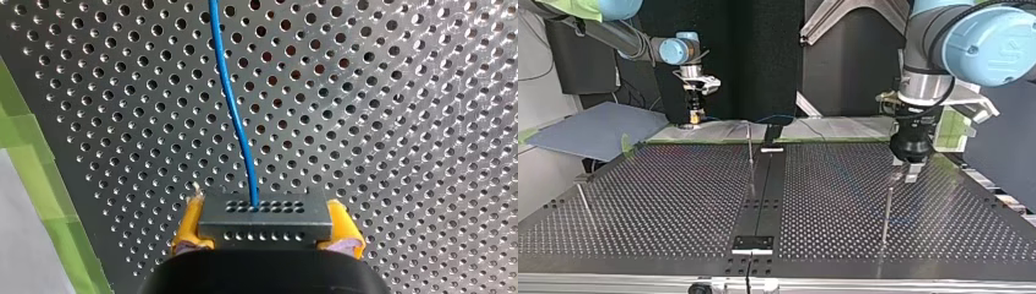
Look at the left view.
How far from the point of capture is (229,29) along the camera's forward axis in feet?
0.96

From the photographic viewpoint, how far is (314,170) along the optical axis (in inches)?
13.53

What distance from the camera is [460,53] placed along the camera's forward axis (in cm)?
29.7

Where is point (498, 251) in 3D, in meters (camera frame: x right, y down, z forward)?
(0.245, 0.097, 0.379)

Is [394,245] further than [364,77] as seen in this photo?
Yes

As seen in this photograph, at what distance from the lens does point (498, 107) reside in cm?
31.5

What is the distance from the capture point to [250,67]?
12.00 inches

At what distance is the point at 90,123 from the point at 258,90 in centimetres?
15.3

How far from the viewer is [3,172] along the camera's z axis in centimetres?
35.3

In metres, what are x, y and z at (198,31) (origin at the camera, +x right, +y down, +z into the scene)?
(-0.050, -0.101, 0.296)

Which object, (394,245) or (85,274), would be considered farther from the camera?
(85,274)

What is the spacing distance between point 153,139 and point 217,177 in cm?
6.9

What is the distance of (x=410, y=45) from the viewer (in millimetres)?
295

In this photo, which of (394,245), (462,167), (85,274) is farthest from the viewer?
(85,274)

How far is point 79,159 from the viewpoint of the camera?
34.7 centimetres

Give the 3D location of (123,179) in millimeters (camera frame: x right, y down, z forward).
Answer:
(-133, 21, 356)

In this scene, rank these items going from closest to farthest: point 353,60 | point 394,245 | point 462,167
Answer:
point 353,60 → point 462,167 → point 394,245

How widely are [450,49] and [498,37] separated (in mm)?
38

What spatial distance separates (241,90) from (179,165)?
0.09m

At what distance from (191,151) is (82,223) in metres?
0.14

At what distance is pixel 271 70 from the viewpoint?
0.31 metres

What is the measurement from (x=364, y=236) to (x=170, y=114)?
8.88 inches
